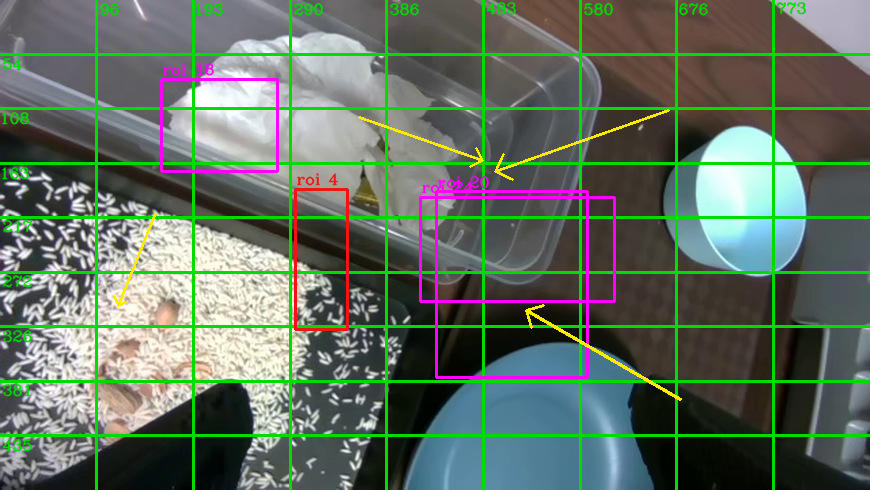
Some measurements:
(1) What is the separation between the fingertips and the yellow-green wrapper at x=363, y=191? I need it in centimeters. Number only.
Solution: 17.0
